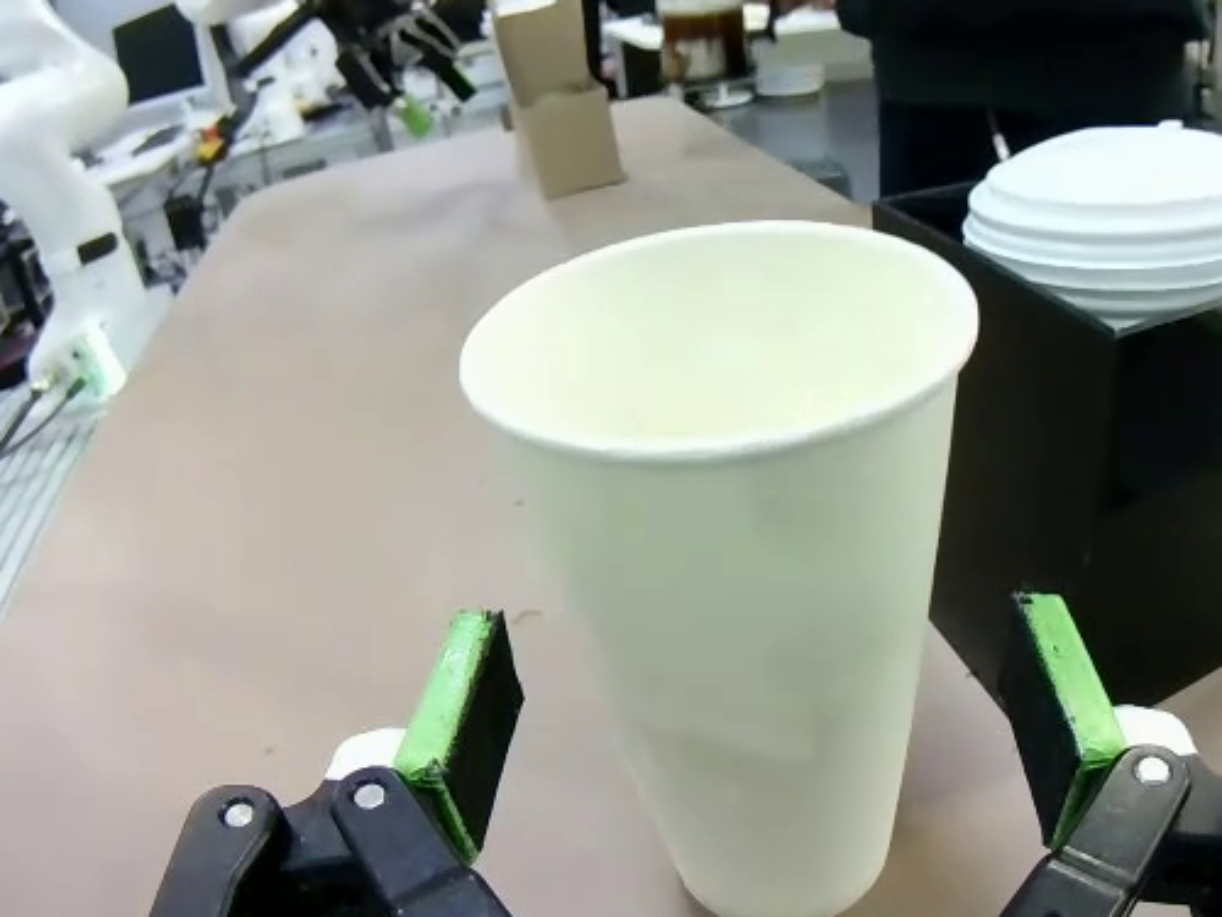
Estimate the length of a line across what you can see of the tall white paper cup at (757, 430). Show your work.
Physical size ≈ 12.2 cm
Edges: (670, 233), (903, 761)
Apparent size = √((903 - 670)² + (761 - 233)²) = 577 px
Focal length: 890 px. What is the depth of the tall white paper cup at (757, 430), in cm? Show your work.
Distance = focal length × physical size / apparent size = 890 × 12.2 / 577 = 18.8 cm
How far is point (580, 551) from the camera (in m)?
0.133
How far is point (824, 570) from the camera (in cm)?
13.0
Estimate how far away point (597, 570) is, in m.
0.135
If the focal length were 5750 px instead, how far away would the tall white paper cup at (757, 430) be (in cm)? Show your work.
Distance = focal length × physical size / apparent size = 5750 × 12.2 / 577 = 121.6 cm
